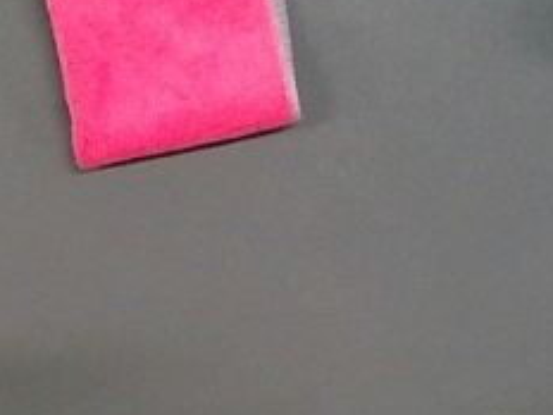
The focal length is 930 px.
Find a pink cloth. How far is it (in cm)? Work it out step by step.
Position in the image: (170, 22)
Endpoints: (57, 52), (282, 8)
Size in pixels = sqrt((282 - 57)^2 + (52 - 8)^2) = 229 px
True size: about 11.6 cm
Distance from the camera = focal length * true size / size in pixels = 930 * 11.6 / 229 = 47.1 cm
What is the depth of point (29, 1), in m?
0.490
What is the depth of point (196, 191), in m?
0.506
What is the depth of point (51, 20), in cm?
49.0
